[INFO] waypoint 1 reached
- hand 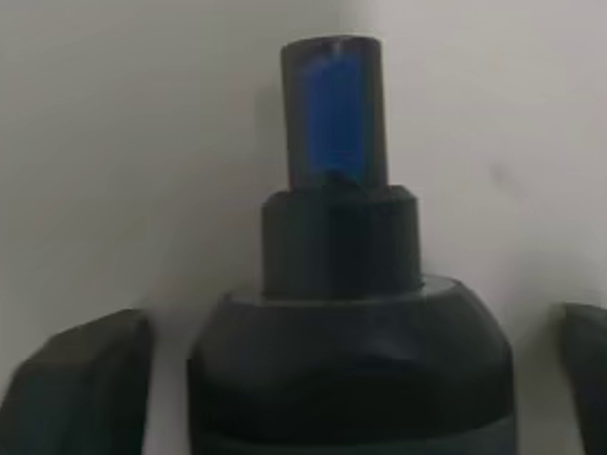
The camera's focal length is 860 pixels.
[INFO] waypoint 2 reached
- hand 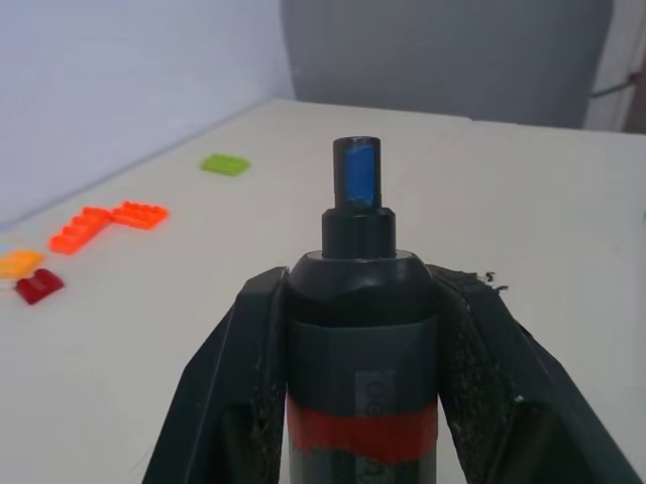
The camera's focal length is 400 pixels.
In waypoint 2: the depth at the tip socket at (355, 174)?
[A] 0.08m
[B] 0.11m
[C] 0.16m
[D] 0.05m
[A] 0.08m
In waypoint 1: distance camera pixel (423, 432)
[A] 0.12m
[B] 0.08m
[B] 0.08m
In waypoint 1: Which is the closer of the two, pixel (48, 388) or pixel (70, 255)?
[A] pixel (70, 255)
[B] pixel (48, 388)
[B] pixel (48, 388)
